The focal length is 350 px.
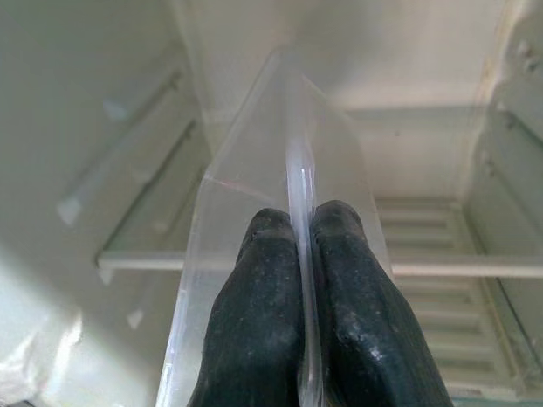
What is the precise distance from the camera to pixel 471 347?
34.5cm

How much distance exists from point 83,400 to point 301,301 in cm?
26.7

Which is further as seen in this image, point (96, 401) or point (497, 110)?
point (497, 110)

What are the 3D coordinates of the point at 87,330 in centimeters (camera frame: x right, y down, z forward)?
(-13.3, 9.2, 25.6)

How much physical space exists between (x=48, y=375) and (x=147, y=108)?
0.227 metres

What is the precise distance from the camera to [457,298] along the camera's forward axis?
385 mm

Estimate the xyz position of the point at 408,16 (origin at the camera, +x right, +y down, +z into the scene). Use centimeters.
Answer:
(13.0, -17.8, 33.5)

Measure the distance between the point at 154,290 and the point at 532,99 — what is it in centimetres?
40.1

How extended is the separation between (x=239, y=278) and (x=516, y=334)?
15.23 inches

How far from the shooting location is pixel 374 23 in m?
0.345

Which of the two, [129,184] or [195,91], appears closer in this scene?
[129,184]

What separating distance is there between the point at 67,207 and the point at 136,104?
121 millimetres

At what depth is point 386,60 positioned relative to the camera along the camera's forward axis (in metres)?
0.366

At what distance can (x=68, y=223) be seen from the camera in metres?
0.237

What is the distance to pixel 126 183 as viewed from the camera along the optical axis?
0.299 meters

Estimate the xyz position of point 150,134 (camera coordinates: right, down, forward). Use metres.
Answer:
(-0.115, -0.065, 0.336)

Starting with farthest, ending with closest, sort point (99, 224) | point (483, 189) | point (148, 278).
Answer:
point (483, 189) > point (148, 278) > point (99, 224)

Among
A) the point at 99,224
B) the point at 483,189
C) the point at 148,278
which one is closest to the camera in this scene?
the point at 99,224

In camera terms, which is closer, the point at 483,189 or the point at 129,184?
the point at 129,184

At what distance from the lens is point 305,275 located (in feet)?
0.232

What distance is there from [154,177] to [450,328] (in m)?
0.331

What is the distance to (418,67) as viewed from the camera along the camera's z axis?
367mm

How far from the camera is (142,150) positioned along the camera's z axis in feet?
1.060
